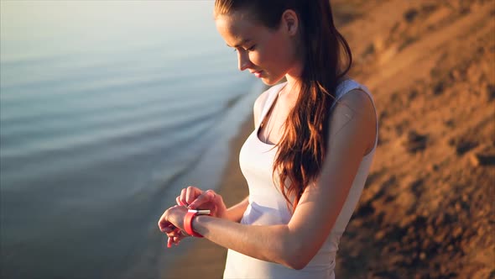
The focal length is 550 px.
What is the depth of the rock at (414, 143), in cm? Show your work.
Endpoints: (402, 143), (426, 143)
Physical span: about 22.0 cm
Span in pixels = 426 - 402 = 24 px
Distance = focal length * physical span / span in pixels = 550 * 22.0 / 24 = 504.2 cm
